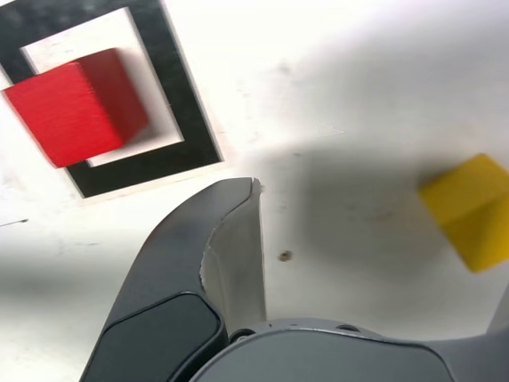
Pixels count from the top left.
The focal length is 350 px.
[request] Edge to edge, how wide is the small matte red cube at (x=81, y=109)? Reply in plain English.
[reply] Close to 2.1 in.
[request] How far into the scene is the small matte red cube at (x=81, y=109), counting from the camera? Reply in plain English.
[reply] 6.0 in or so.
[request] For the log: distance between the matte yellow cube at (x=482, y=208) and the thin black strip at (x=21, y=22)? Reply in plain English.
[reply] Around 9.6 in.
